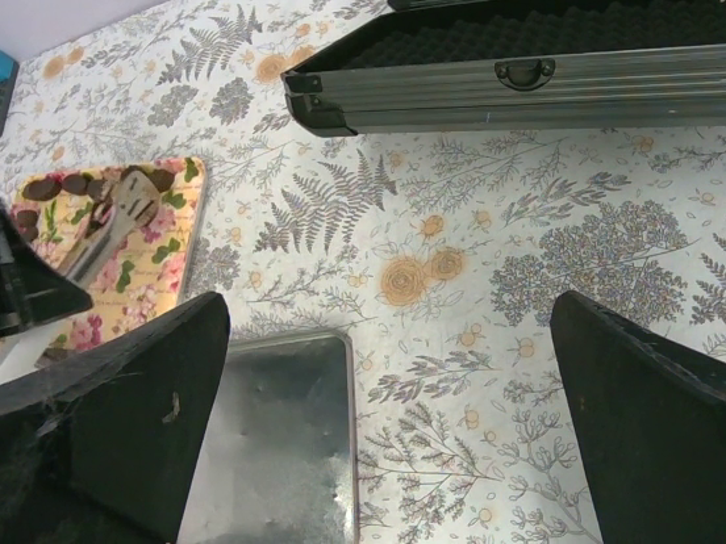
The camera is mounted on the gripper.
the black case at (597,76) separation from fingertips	22.3 cm.
